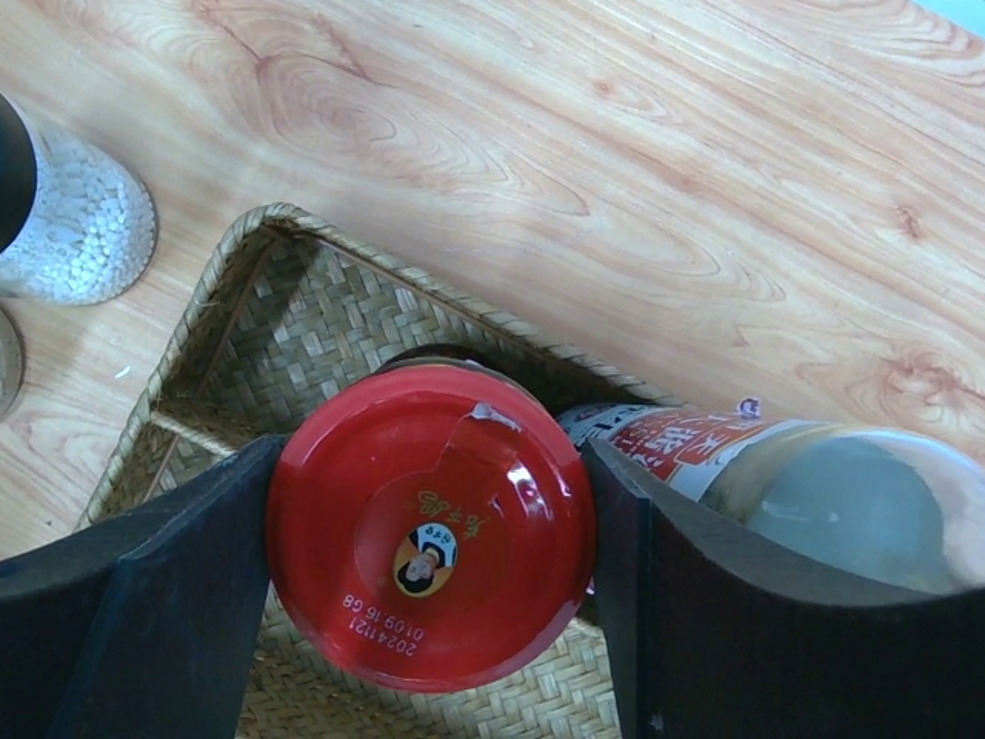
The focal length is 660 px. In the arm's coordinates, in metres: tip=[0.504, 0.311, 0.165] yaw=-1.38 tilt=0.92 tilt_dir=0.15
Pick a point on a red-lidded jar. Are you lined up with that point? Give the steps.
Red-lidded jar: at (431, 530)
Where the gripper would land if it went straight down: (433, 452)
Gap right in the picture ≈ 0.000 m
Gap up in the picture ≈ -0.012 m
Picture right, in the arm's axes = (cos(yaw), sin(yaw)) = (cos(-1.38), sin(-1.38)) = (0.190, -0.982)
Picture up, in the arm's axes = (-sin(yaw), cos(yaw)) = (0.982, 0.190)
Move = gap right × picture right + gap up × picture up = 0.000 × (0.190, -0.982) + (-0.012) × (0.982, 0.190) = (-0.012, -0.002) m
Target = tip + move = (0.504, 0.311) + (-0.012, -0.002) = (0.492, 0.309) m
Length of the move = √((-0.012)² + (-0.002)²) = 0.012 m
Lined up (within 0.02 m)? 0.012 < 0.02, so yes
